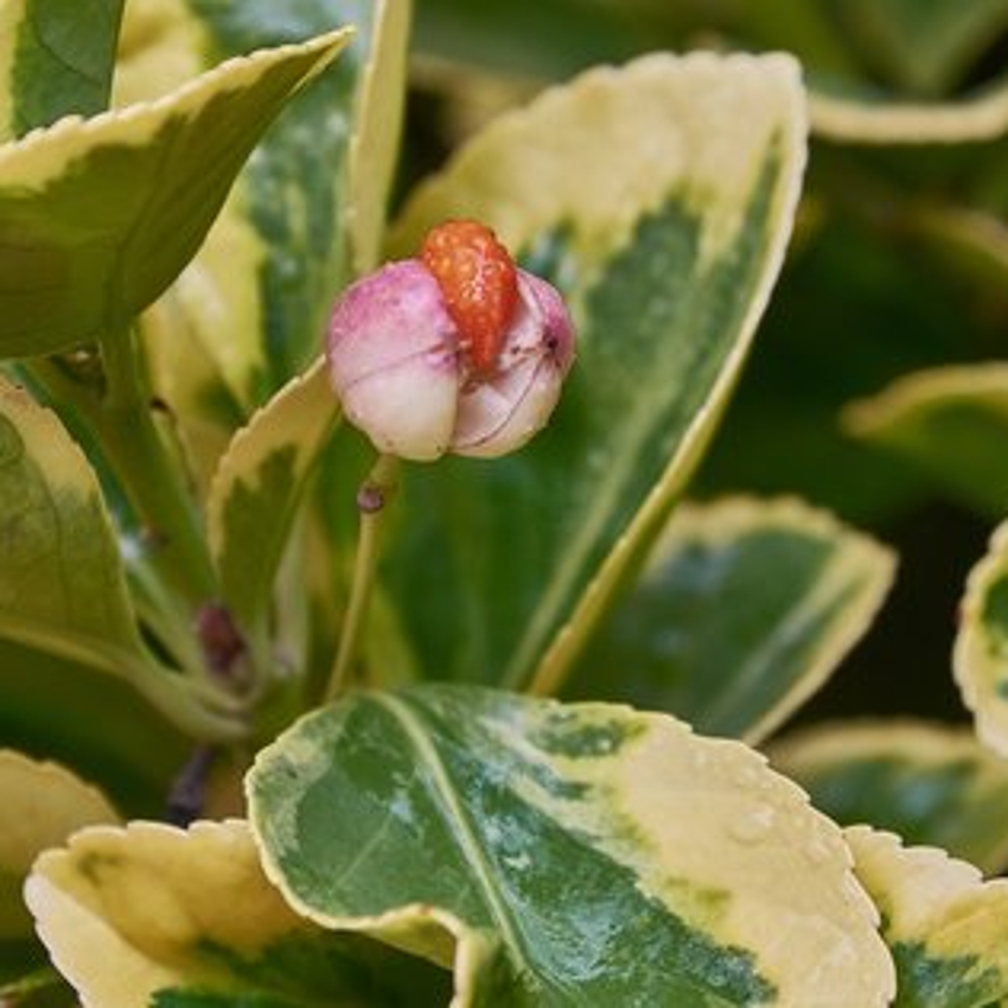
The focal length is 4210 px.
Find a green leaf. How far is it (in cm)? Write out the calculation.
Position in the image: (566, 846)
Opposite edges: (253, 770), (872, 929)
Span in the image = √((872 − 253)² + (929 − 770)²) = 639 px
Physical span ≈ 2.5 cm
Distance = focal length × physical span / span in the image = 4210 × 2.5 / 639 = 16.5 cm
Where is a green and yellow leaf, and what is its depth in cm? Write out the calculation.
Position in the image: (645, 349)
Opposite edges: (467, 674), (709, 55)
Span in the image = √((709 − 467)² + (674 − 55)²) = 665 px
Physical span ≈ 3.0 cm
Distance = focal length × physical span / span in the image = 4210 × 3.0 / 665 = 19.0 cm
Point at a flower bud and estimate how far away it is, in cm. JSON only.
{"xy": [451, 349], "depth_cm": 15.7}
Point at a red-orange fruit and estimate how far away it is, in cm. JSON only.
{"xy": [473, 288], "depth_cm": 15.7}
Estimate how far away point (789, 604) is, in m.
0.206
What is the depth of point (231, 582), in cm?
17.9
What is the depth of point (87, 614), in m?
0.173
